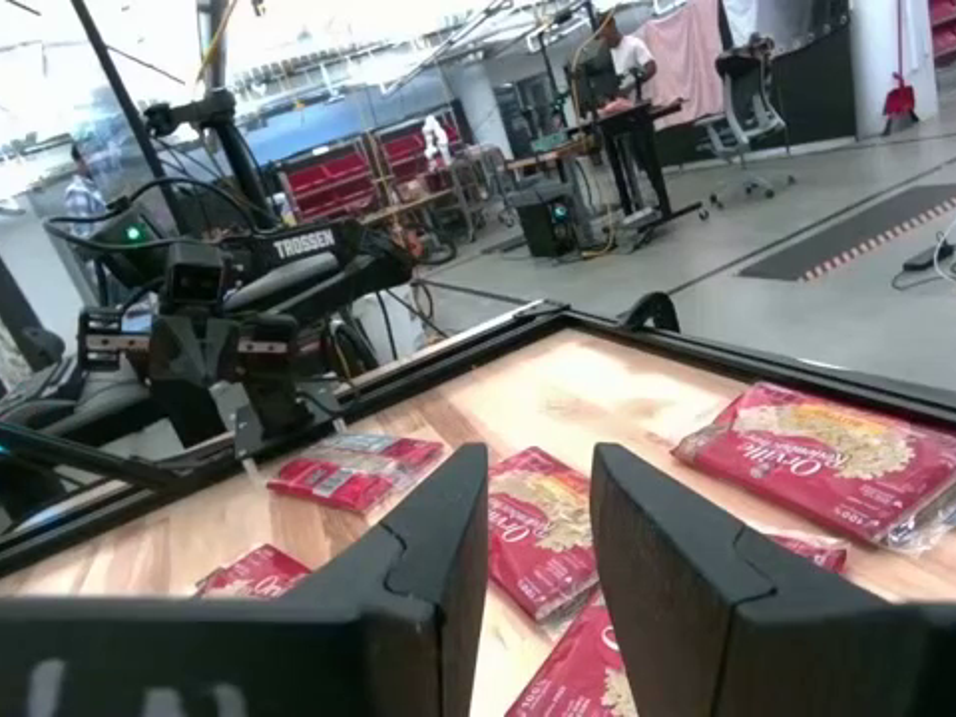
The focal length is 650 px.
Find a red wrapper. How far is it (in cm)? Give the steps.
Position in the image: (855, 467)
Edge pixels: (699, 432), (938, 494)
Apparent span = sqrt((938 - 699)**2 + (494 - 432)**2) = 247 px
Physical span ~ 14.5 cm
Distance from the camera = focal length * physical span / apparent span = 650 * 14.5 / 247 = 38.2 cm
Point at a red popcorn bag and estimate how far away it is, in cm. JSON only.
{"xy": [540, 524], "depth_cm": 40.1}
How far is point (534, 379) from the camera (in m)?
0.686
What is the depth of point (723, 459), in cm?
41.5
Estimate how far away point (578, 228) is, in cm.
408.8
